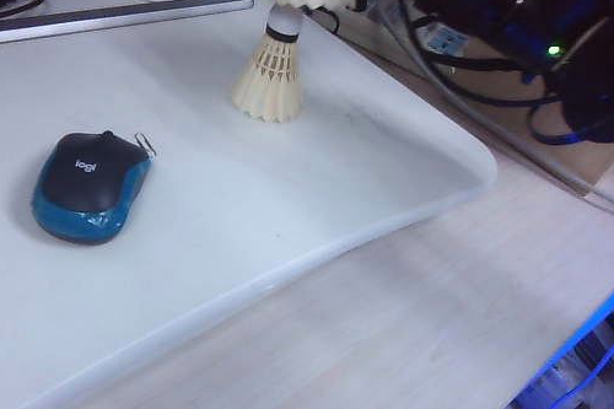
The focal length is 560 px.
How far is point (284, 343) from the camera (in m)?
0.393
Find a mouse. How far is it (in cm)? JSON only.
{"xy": [92, 176], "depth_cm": 32.3}
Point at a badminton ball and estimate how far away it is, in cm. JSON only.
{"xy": [267, 90], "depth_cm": 44.6}
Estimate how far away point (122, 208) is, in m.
0.331
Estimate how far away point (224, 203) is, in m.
0.387
